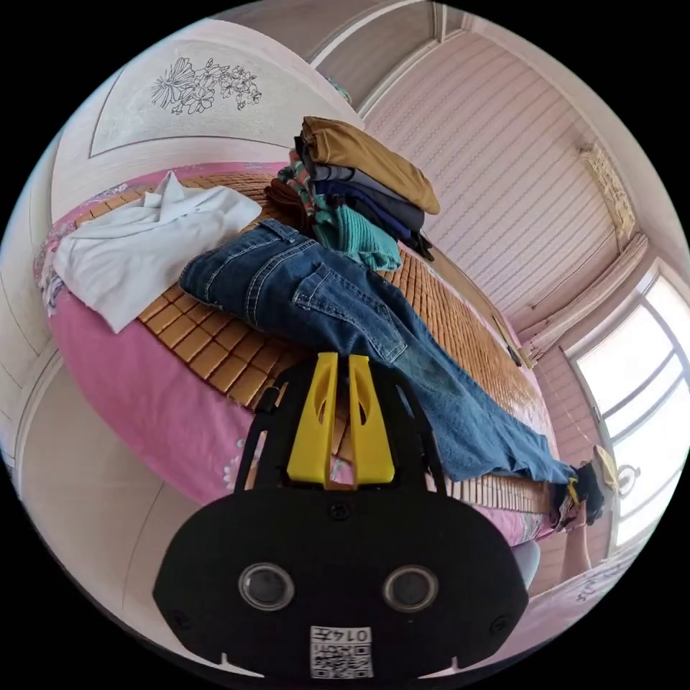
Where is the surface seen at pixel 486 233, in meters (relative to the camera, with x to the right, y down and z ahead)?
(1.341, -1.137, 1.464)

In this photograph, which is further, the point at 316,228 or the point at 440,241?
the point at 440,241

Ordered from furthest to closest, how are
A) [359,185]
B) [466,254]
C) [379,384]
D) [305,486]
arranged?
1. [466,254]
2. [359,185]
3. [379,384]
4. [305,486]

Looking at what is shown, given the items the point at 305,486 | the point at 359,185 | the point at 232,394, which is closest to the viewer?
the point at 305,486

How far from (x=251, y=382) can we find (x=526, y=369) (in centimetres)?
179.5

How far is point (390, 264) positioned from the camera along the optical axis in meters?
0.511

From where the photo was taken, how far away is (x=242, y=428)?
0.558 ft

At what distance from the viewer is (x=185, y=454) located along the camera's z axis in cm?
13.2

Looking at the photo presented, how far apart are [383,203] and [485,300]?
175.6 cm

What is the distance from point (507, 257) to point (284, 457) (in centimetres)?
240.6

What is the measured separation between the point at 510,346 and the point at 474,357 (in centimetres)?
97.0

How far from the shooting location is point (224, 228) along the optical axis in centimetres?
26.9

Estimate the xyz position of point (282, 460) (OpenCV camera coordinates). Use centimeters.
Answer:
(-2.3, 3.8, 6.3)

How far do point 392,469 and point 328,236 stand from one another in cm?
44.4

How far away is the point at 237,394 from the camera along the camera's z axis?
183mm

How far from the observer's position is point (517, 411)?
2.014ft

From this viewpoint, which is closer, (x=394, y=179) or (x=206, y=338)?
(x=206, y=338)

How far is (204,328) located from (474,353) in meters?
0.753

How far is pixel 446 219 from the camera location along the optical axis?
153.0cm

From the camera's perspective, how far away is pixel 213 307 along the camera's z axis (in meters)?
0.216

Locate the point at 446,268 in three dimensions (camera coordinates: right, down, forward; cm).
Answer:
(72.2, -60.5, 129.0)

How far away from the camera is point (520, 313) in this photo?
184.0 centimetres

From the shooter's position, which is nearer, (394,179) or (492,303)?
(394,179)
